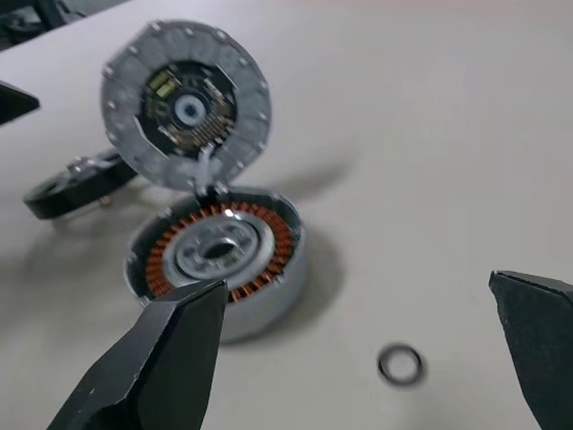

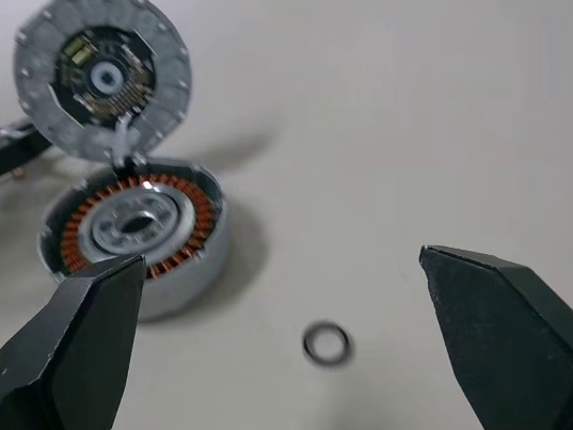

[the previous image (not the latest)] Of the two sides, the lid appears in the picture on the left.
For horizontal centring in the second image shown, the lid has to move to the right.
